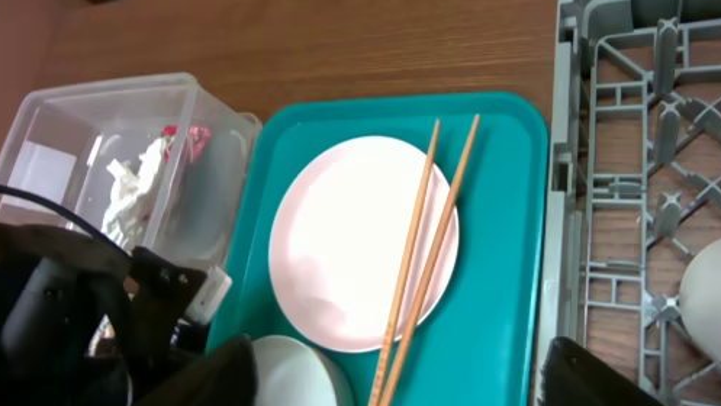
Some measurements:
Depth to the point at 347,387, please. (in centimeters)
Estimated at 38.0 centimeters.
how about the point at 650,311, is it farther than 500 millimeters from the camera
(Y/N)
N
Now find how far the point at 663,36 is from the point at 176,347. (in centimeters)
Close to 37.4 centimeters.
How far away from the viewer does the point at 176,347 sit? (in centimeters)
It's roughly 34.4 centimeters from the lens.
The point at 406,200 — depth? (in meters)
It's about 0.405 meters away.
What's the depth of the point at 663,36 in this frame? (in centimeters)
25.6 centimeters or so.
